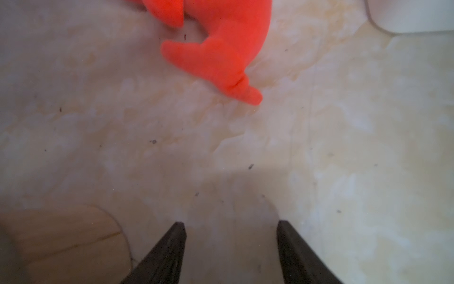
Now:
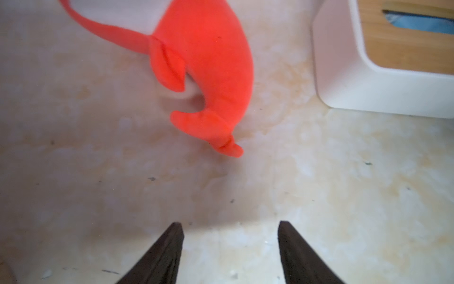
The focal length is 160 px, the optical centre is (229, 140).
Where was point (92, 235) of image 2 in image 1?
[90, 204]
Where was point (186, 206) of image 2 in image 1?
[191, 173]
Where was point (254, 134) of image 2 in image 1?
[279, 81]
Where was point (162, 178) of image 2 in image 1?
[165, 140]
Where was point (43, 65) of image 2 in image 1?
[57, 39]
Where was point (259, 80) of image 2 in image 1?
[283, 16]
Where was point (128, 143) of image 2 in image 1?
[129, 105]
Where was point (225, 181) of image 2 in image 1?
[240, 142]
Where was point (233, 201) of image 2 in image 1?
[251, 166]
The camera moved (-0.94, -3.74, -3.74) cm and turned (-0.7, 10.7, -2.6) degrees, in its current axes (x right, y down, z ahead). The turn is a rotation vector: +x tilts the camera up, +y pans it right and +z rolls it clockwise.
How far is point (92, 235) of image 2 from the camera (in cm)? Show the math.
Match in image 1: (90, 204)
Lens distortion: small, but non-square pixels can throw off triangulation
Depth by eye ≈ 13.5 cm
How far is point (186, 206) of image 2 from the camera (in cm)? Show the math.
Match in image 1: (191, 173)
Lens distortion: small
Corrected for the turn = (191, 173) rotated by (0.7, -10.7, 2.6) degrees = (156, 171)
Disparity in y = 171 - 206 = -35 px
Pixels from centre = 171 - 140 = 31 px
Depth = (focal length * move down - pixels from centre * move ahead) / disparity = (160 * (-3.74) - 31 * (-3.74)) / (-35) = (-598.4 - (-115.94)) / (-35) = -482.46 / (-35) = 13.8 cm
